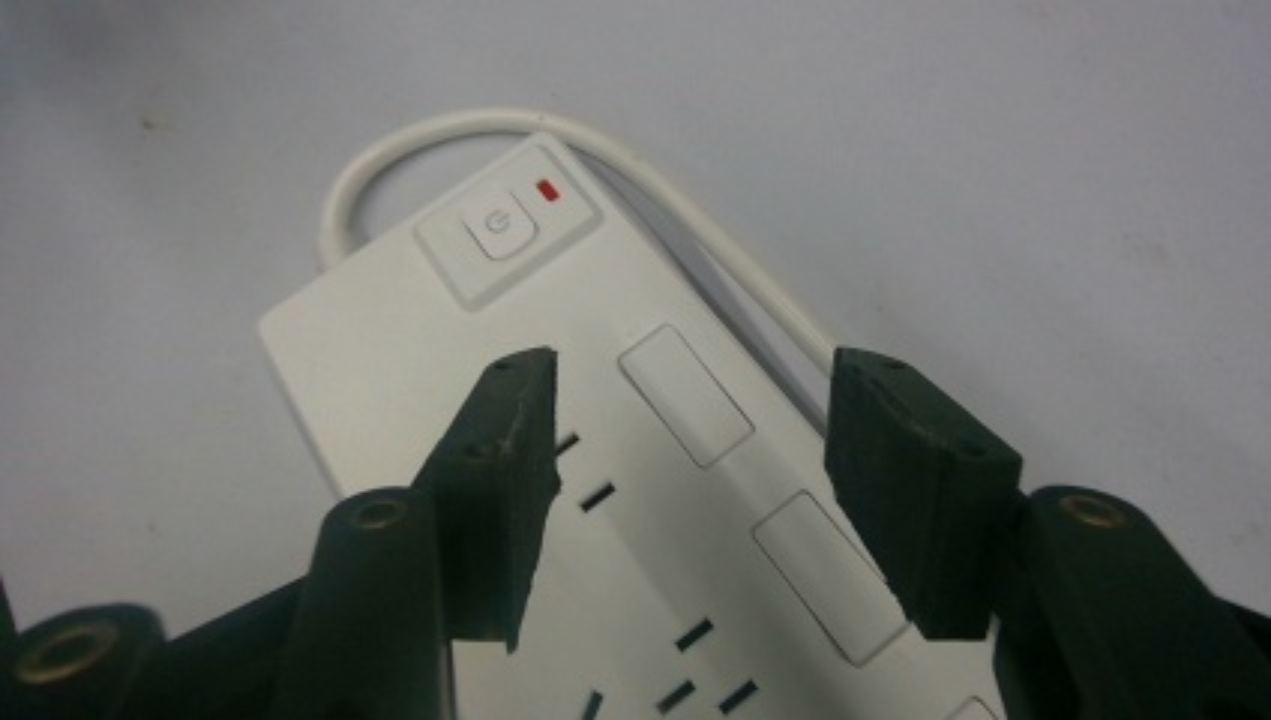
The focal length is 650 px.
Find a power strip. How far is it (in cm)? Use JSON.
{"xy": [711, 610], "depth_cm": 11.7}
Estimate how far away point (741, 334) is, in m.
0.160
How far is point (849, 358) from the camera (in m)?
0.094
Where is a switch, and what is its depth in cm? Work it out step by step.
Position in the image: (496, 217)
Edge pixels: (474, 238), (519, 204)
Size in the image = √((519 - 474)² + (238 - 204)²) = 56 px
Real size ≈ 1.3 cm
Distance = focal length × real size / size in the image = 650 × 1.3 / 56 = 15.1 cm
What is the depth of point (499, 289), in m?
0.142
